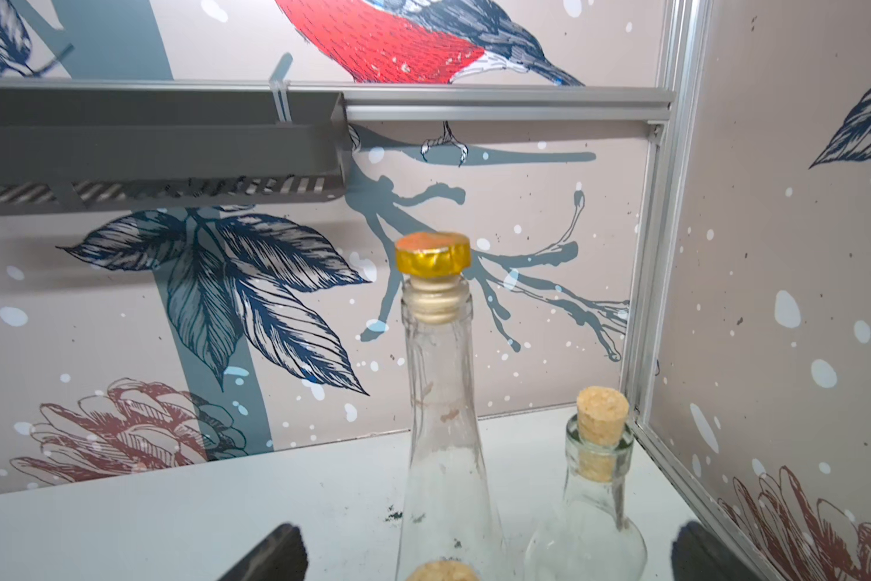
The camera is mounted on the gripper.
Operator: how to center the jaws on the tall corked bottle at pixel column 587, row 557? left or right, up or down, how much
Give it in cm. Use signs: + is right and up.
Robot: [4.6, -9.0]
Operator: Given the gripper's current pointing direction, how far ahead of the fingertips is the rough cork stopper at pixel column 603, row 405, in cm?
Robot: 7.5
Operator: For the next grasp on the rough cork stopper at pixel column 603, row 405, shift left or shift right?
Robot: right
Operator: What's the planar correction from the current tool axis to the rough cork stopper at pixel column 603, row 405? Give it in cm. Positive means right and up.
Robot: [4.8, -2.0]
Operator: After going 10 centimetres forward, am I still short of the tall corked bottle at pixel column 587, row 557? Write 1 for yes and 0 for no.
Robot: 0
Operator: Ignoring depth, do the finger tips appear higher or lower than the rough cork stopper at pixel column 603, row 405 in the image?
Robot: lower
